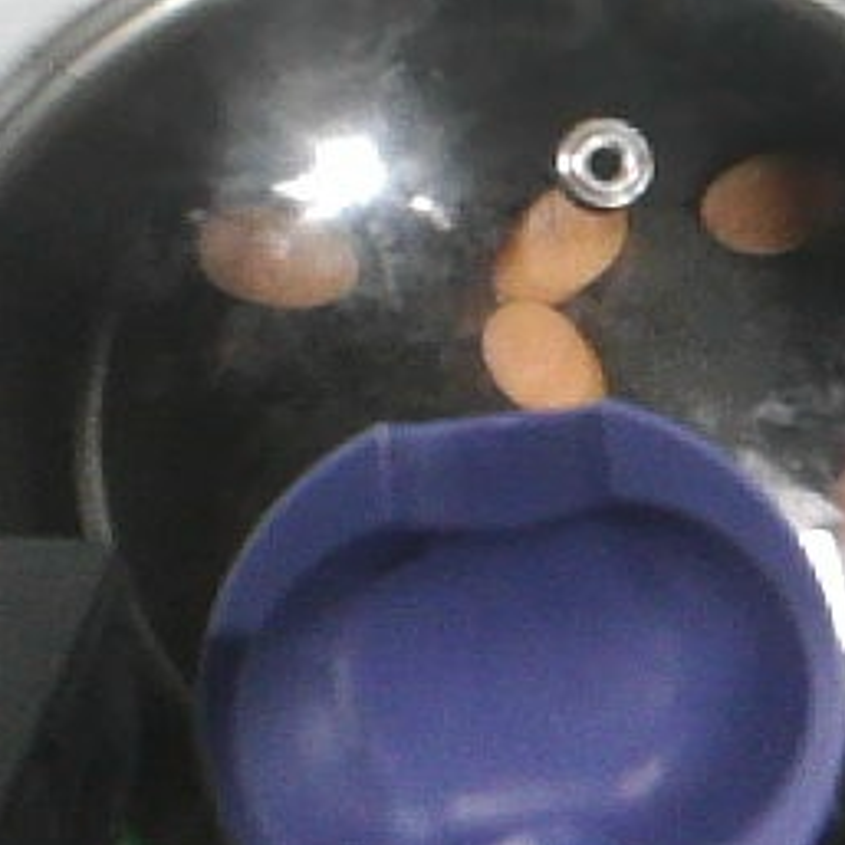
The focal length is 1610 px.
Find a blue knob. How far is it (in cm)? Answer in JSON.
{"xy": [524, 678], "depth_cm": 15.3}
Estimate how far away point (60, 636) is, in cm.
9.3
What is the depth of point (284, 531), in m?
0.148
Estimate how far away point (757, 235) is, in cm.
26.8
